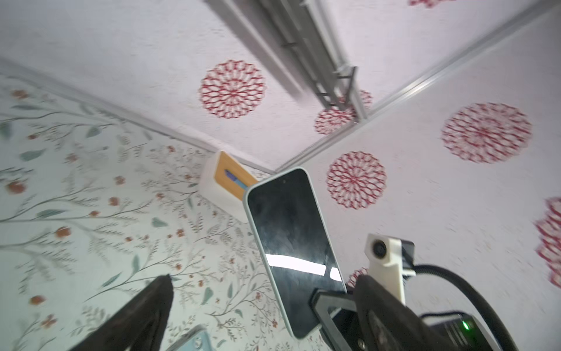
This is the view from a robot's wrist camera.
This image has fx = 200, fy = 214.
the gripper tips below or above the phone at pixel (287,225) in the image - below
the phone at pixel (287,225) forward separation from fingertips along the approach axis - 3 inches
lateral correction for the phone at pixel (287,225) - right
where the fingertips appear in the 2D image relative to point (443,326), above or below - above
